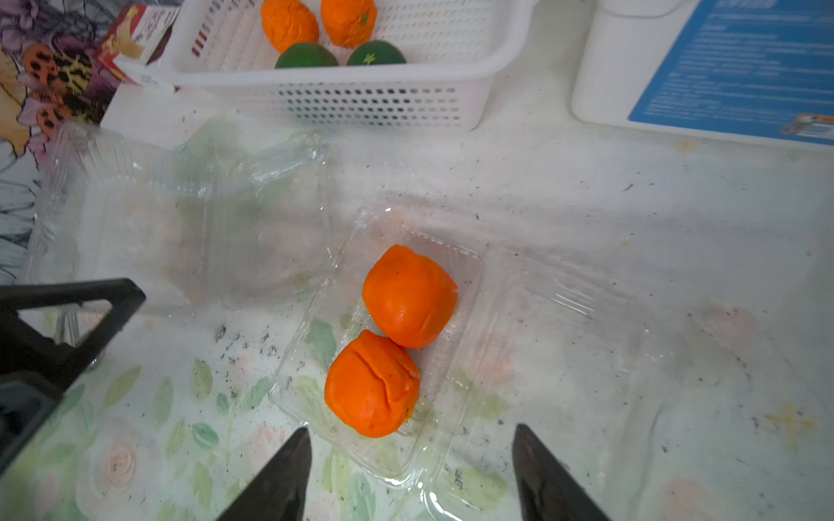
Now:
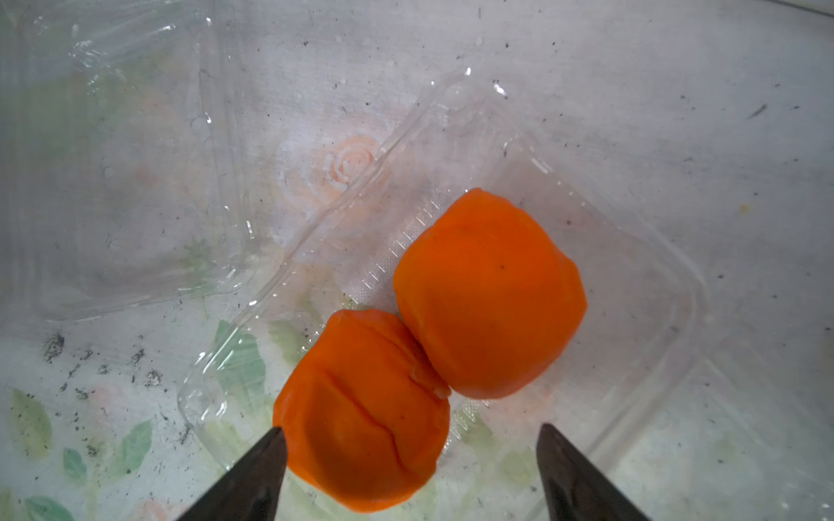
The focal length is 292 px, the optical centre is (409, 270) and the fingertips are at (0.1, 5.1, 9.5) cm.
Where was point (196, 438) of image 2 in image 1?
[294, 386]
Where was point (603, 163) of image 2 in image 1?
[536, 220]
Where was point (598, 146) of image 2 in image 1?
[532, 211]
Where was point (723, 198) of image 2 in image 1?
[611, 237]
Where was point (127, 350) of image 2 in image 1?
[260, 334]
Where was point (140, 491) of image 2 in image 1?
[258, 420]
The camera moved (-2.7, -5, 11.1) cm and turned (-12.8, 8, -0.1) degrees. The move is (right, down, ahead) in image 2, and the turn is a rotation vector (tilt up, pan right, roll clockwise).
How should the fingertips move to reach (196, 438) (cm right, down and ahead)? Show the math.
In image 1: (294, 386)
Lens distortion: small
Corrected for the turn = (294, 386) rotated by (12.8, -8, 0.1) degrees = (253, 320)
Disparity in y = 320 - 438 = -118 px
Pixels from centre = 320 - 270 = 50 px
Depth = (focal length × move down - pixels from centre × move ahead) / disparity = (292 × (-5) - 50 × 11.1) / (-118) = (-1460 - 555) / (-118) = -2015 / (-118) = 17.1 cm
Right of the camera ≈ -12.5 cm
Down from the camera ≈ 9.1 cm
Offset = (right, down, depth) - fingertips = (-12.5, 9.1, 17.1) - (0.1, 5.1, 9.5) = (-12.6, 4.0, 7.6) cm
Is that point where the fingertips would close? no
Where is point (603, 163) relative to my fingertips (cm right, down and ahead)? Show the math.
In image 1: (536, 220)
Lens distortion: small
Corrected for the turn = (536, 220) rotated by (12.8, -8, 0.1) degrees = (496, 154)
Disparity in x = 496 - 603 = -107 px
Pixels from centre = 496 - 409 = 87 px
Depth = (focal length × move right - pixels from centre × move ahead) / disparity = (292 × (-2.7) - 87 × 11.1) / (-107) = (-788.4 - 965.7) / (-107) = -1754.1 / (-107) = 16.4 cm
Right of the camera ≈ 10.9 cm
Down from the camera ≈ -5.6 cm
Offset = (right, down, depth) - fingertips = (10.9, -5.6, 16.4) - (0.1, 5.1, 9.5) = (10.8, -10.7, 6.9) cm
Is that point where the fingertips would close? no
